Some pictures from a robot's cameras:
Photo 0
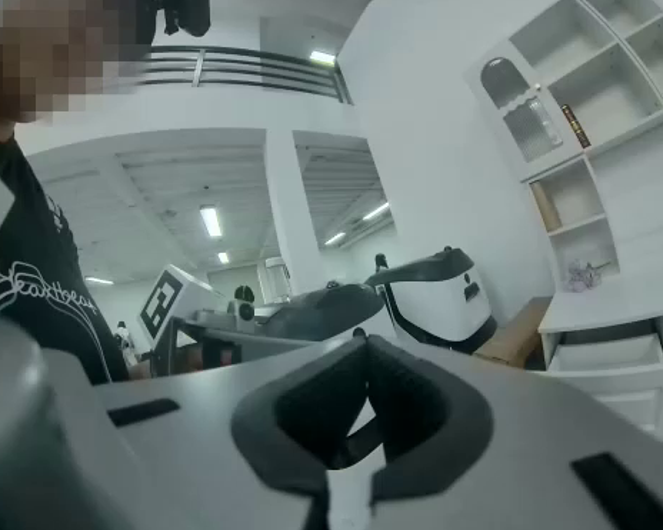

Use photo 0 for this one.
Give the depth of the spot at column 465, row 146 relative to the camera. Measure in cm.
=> 106
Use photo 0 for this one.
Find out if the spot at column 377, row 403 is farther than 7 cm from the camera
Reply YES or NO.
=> YES
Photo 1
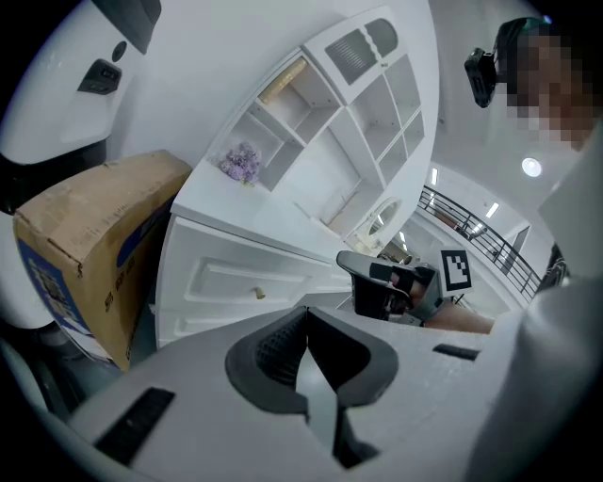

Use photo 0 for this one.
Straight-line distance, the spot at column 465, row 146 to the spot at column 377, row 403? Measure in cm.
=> 149
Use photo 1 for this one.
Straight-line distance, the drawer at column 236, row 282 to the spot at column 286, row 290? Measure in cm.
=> 16
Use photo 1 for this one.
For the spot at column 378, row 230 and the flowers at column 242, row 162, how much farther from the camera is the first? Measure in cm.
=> 156
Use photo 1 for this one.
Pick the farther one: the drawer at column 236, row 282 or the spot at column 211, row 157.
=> spot at column 211, row 157
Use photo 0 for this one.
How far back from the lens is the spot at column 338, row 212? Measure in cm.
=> 467
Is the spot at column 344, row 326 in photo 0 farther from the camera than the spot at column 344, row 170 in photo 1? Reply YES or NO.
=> NO
